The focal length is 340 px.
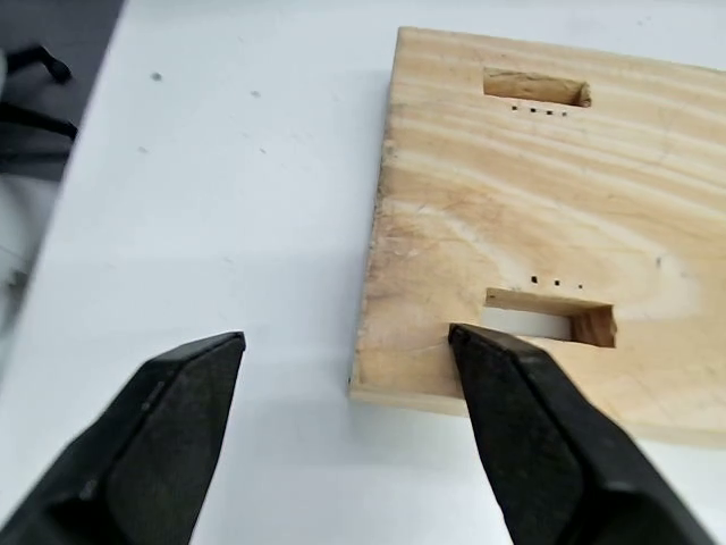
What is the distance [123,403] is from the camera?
0.200 ft

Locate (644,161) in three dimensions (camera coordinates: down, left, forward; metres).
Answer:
(-0.051, -0.105, 0.125)

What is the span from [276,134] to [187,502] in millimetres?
155

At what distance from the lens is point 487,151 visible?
0.409 ft

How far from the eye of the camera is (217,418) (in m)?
0.084

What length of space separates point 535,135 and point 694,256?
0.066 m

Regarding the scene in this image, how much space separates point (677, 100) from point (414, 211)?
0.401 ft

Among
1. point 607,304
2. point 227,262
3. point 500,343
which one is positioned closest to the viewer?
point 500,343

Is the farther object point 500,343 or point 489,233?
point 489,233

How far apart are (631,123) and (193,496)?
0.186 metres

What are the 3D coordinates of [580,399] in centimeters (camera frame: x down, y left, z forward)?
(1.7, -3.9, 6.0)

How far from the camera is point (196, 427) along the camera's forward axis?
7.4 centimetres

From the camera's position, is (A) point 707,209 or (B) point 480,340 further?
(A) point 707,209

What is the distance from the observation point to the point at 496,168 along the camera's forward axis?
122mm

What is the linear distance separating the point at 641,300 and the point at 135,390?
0.137m

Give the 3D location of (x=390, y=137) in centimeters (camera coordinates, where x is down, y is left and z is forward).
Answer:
(-6.0, -1.2, 12.7)

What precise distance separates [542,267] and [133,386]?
11.4cm

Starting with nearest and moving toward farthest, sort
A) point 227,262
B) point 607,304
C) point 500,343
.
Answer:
1. point 500,343
2. point 607,304
3. point 227,262

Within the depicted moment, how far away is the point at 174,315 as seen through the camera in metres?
0.137

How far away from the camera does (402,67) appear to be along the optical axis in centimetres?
13.9

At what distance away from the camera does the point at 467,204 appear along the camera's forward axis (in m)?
0.117

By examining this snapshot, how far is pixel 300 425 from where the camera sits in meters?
0.121
